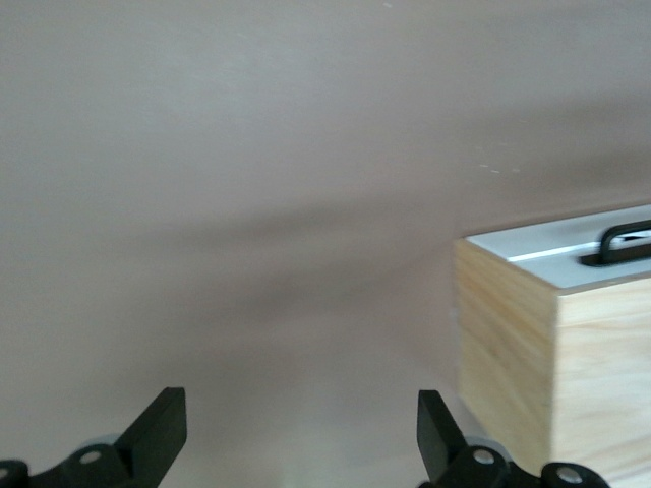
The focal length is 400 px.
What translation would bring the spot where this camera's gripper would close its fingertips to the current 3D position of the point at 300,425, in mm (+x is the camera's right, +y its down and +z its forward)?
(-32, 201, 420)

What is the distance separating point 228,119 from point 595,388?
1.628 ft

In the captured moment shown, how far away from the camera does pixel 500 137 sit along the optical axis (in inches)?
20.20

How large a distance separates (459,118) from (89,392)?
23.54 inches

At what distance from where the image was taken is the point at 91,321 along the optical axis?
0.489m

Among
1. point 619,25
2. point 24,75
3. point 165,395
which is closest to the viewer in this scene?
point 165,395

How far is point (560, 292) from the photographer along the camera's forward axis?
38.0cm

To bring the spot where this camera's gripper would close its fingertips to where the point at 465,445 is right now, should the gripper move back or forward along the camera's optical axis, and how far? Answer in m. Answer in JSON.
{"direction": "back", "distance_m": 0.050}

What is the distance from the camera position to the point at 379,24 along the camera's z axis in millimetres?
448

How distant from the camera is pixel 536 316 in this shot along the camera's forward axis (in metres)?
0.414

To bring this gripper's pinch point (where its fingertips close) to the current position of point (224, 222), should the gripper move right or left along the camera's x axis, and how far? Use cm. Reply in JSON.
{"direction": "left", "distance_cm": 11.7}

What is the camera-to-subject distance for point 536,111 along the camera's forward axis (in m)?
0.511

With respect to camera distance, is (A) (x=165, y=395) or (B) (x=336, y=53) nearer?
(A) (x=165, y=395)

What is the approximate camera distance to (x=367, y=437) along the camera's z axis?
610mm

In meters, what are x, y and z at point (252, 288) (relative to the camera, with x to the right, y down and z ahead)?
(-0.099, 0.052, 0.513)

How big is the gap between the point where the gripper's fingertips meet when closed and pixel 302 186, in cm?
35.1

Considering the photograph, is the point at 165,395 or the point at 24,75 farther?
the point at 24,75

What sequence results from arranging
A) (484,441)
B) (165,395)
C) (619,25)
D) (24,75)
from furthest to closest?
(484,441) → (619,25) → (24,75) → (165,395)

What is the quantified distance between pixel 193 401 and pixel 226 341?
4.01 inches

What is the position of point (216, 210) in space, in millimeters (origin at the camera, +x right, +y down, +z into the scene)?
(-136, -45, 478)

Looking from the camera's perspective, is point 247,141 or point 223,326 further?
point 223,326

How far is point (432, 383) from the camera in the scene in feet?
1.982

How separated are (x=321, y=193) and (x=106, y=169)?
250mm

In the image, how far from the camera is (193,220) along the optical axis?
0.476m

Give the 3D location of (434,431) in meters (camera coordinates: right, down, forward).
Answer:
(0.033, 0.058, 0.123)

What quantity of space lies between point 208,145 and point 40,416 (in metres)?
0.418

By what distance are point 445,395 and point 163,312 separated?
17.16 inches
